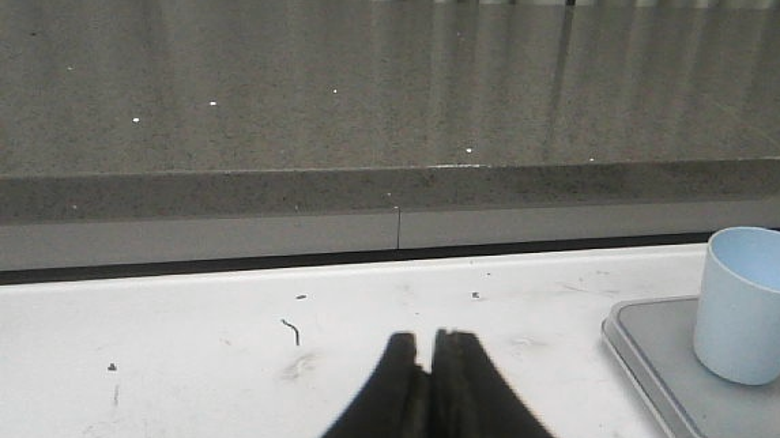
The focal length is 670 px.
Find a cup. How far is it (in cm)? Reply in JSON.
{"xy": [754, 302], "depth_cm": 39.3}
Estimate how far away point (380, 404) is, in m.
0.09
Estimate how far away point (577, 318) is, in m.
0.55
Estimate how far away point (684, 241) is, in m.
0.67
